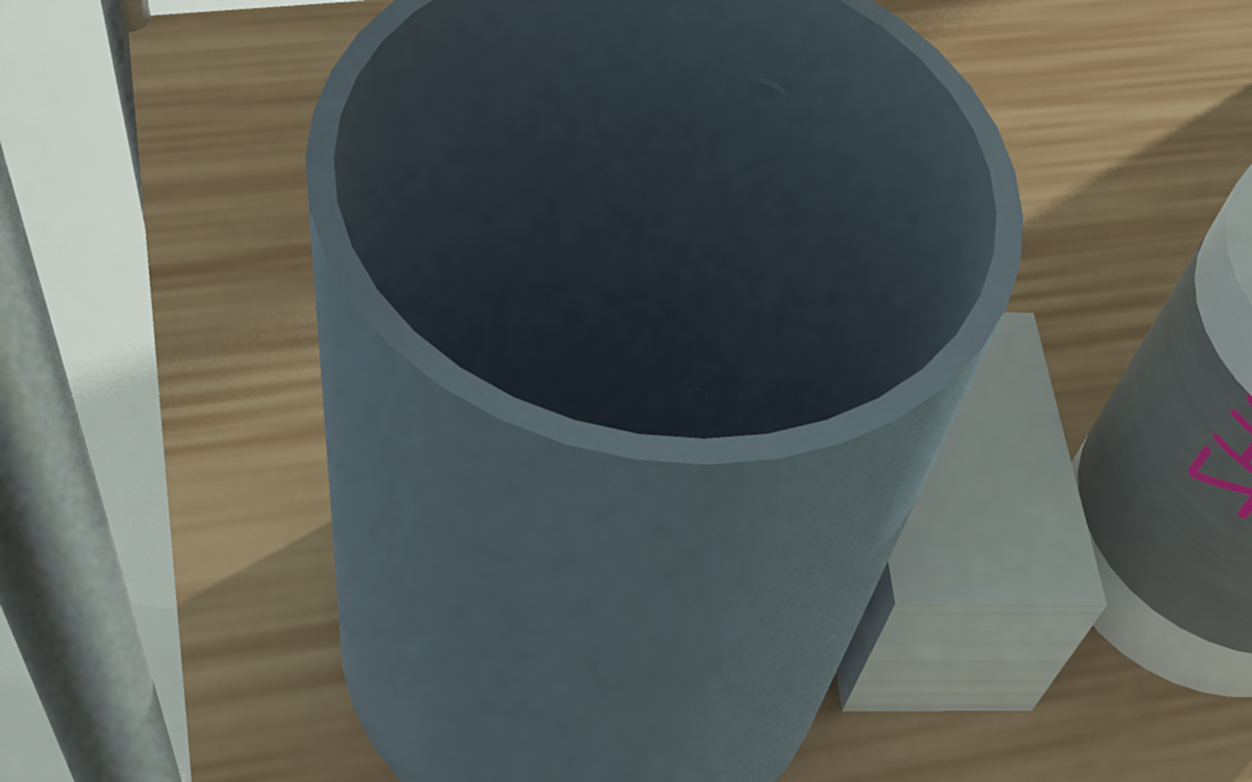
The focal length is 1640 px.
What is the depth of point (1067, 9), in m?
0.374
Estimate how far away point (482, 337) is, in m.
0.257
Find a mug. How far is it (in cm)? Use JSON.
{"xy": [644, 302], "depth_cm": 25.8}
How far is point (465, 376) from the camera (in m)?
0.161
